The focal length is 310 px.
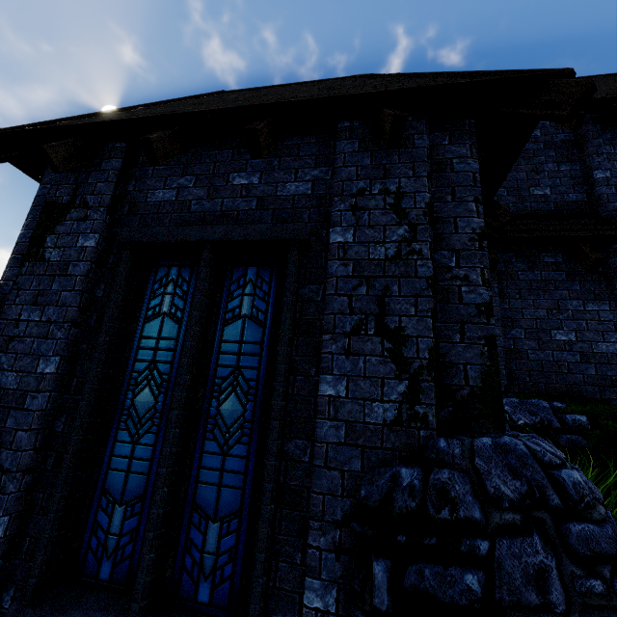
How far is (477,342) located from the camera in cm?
277

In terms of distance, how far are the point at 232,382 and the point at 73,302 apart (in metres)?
2.08

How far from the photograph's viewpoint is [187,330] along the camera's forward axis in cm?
321

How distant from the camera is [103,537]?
2959mm

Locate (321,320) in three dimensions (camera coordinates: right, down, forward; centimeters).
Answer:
(13, 12, 311)

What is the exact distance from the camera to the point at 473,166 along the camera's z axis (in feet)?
10.9

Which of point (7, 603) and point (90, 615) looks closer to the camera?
point (90, 615)

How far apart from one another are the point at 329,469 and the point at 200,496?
135 cm

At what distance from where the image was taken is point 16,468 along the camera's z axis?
118 inches

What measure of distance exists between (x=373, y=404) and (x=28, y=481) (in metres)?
3.47

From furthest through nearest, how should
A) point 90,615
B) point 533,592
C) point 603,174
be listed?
1. point 603,174
2. point 90,615
3. point 533,592

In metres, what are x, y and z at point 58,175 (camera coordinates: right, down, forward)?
(-3.37, -1.79, 4.16)

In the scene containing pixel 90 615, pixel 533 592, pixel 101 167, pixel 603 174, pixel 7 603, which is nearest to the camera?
pixel 533 592

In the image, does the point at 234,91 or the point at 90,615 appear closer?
the point at 90,615

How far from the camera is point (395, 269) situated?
9.53 feet

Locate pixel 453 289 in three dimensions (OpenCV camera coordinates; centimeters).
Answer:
(139, -18, 295)

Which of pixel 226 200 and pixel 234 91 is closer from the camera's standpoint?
pixel 226 200

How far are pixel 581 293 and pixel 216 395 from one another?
6.41 meters

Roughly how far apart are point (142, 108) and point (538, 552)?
7.61 meters

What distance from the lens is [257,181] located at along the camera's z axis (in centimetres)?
379

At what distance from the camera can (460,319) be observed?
2.85 meters

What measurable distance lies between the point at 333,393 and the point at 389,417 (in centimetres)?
50

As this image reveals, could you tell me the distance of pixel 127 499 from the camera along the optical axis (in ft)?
9.93
